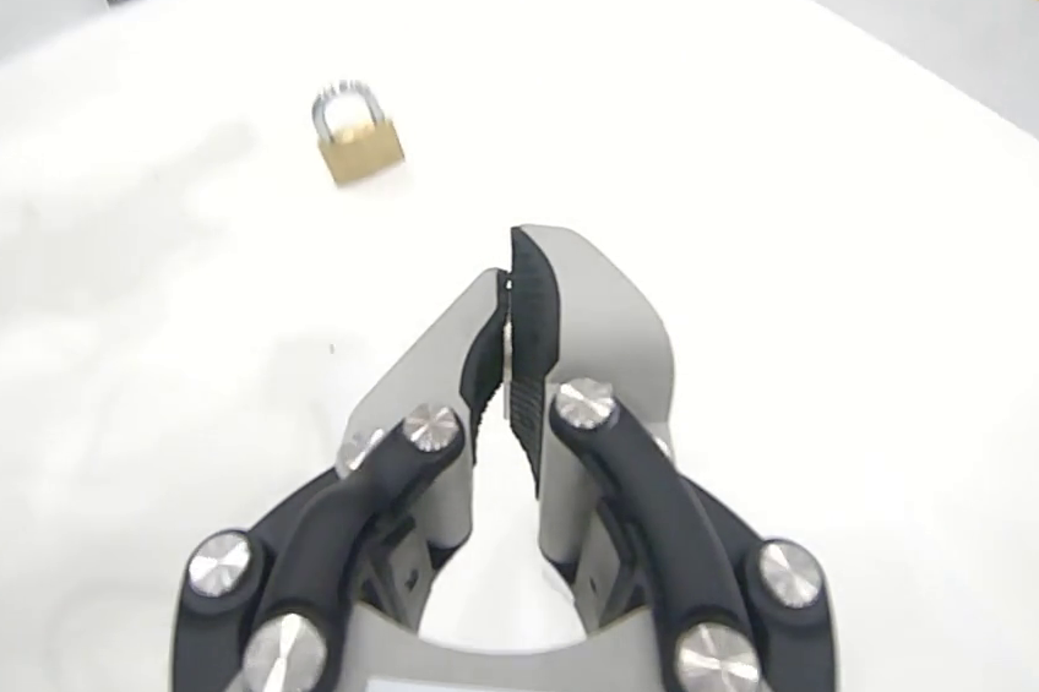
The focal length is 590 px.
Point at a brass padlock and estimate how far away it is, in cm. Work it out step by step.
Location: (360, 148)
Endpoints: (319, 145), (385, 115)
Span in pixels = sqrt((385 - 319)^2 + (145 - 115)^2) = 72 px
True span ≈ 4.1 cm
Depth = focal length * true span / span in pixels = 590 * 4.1 / 72 = 33.6 cm
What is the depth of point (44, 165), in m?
0.41
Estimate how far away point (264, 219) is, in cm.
34.5
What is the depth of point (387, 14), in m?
0.45
